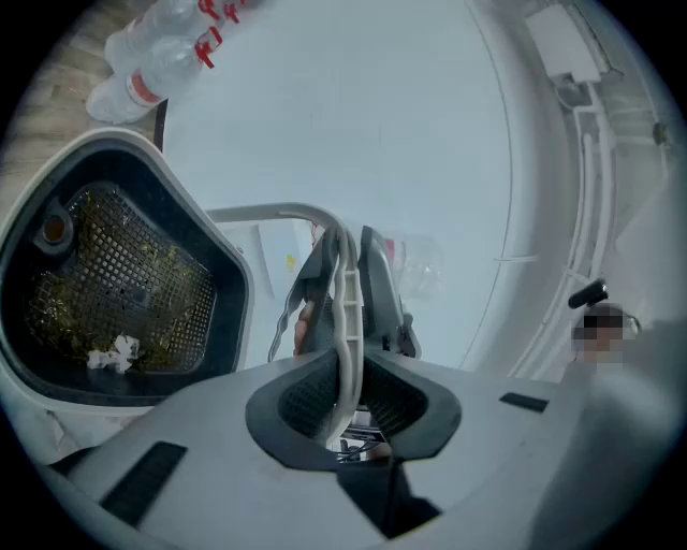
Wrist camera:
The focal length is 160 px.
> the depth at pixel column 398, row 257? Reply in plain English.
It's about 26 in away.
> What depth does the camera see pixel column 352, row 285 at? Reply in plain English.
That's 5 in.
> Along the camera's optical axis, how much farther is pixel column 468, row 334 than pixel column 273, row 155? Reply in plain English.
By about 15 in.
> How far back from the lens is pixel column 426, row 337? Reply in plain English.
It's about 34 in away.
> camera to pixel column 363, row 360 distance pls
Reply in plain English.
About 4 in.
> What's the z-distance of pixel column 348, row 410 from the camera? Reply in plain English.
I'd estimate 4 in.
